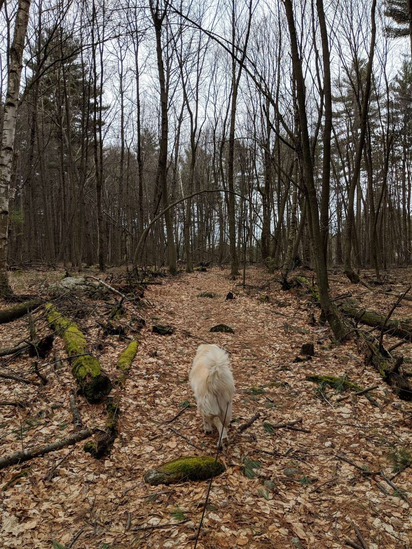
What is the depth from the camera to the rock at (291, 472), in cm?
321.3
